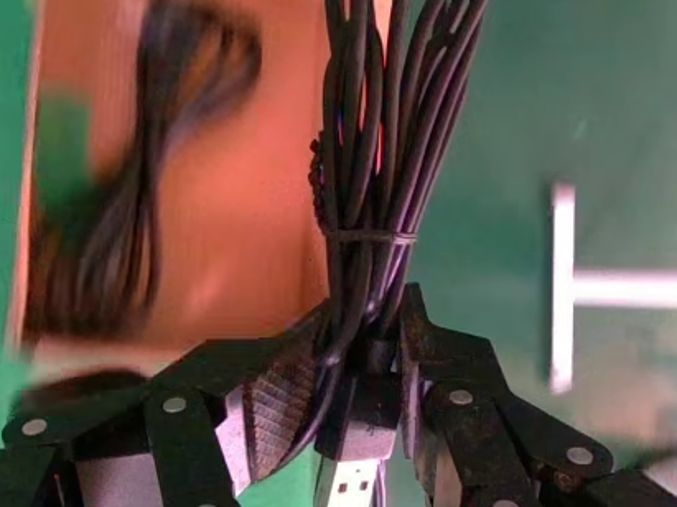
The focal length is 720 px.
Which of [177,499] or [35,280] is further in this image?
[35,280]

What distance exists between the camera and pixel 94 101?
1.178 feet

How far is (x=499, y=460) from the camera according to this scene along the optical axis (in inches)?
3.79

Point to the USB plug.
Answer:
(348,488)

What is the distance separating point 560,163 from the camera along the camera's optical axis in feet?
1.967

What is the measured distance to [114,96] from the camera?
364 millimetres

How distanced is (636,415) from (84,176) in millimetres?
541

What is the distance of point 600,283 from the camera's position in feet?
2.068

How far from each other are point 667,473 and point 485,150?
1.293ft

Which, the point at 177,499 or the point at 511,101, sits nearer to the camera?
the point at 177,499

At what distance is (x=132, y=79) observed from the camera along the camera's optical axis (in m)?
0.370

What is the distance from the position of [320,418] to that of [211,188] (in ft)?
0.918

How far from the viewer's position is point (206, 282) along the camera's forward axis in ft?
1.311

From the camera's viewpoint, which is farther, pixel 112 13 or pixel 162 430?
pixel 112 13

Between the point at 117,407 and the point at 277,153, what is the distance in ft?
1.068

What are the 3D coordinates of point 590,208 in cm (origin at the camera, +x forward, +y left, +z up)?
(62.3, -21.6, 3.8)

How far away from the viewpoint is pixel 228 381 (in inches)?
4.65

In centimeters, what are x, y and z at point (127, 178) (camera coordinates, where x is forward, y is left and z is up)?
(37.0, 10.9, 3.8)
